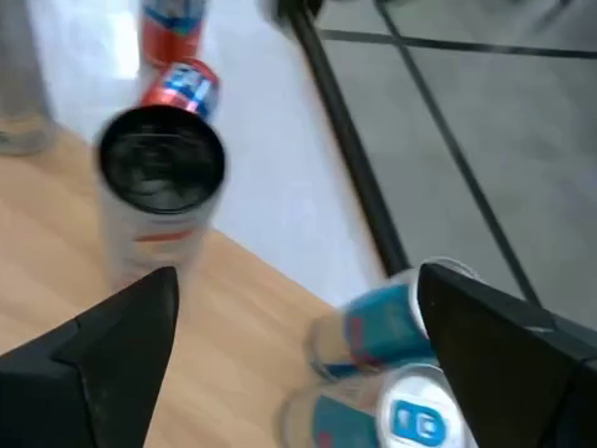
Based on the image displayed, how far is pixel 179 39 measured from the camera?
400mm

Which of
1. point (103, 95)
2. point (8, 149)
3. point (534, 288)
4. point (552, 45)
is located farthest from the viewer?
point (552, 45)

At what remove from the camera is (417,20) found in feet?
7.46

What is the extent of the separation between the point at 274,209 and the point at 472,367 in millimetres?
334

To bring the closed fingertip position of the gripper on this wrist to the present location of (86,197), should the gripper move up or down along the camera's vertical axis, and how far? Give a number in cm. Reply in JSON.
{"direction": "up", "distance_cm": 3.9}

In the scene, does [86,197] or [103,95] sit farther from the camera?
[103,95]

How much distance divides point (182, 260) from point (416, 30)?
7.803 ft

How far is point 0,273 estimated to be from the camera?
0.844ft

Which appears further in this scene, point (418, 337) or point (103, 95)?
point (103, 95)

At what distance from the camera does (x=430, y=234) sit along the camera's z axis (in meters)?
1.61

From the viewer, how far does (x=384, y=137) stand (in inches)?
69.19

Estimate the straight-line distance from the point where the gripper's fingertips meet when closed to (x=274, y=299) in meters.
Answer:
0.22

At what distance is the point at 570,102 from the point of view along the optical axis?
2.44m

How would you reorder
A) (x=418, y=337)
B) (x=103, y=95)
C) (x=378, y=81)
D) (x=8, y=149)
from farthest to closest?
(x=378, y=81), (x=103, y=95), (x=8, y=149), (x=418, y=337)

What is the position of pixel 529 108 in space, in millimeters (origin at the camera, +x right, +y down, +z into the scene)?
(1225, -615, 2257)

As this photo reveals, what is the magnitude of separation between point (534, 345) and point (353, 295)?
0.34m

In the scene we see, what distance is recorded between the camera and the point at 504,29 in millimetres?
2553

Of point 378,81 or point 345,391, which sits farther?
point 378,81

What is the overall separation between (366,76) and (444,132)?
0.44 metres

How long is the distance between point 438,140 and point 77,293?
183.5 centimetres

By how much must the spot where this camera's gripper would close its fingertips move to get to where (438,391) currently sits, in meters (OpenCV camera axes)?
(0.063, 0.059, 0.081)

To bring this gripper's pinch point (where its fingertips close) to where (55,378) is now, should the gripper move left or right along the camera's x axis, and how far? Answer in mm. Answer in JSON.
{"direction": "left", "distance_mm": 34}

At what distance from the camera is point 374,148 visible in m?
1.70

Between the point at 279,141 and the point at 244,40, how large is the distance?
15.8 cm

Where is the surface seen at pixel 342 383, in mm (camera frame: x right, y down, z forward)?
(24, 90, 230)

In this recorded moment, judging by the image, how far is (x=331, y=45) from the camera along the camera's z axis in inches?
75.07

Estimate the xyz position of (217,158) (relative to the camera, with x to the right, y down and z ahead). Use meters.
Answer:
(-0.036, -0.029, 0.176)
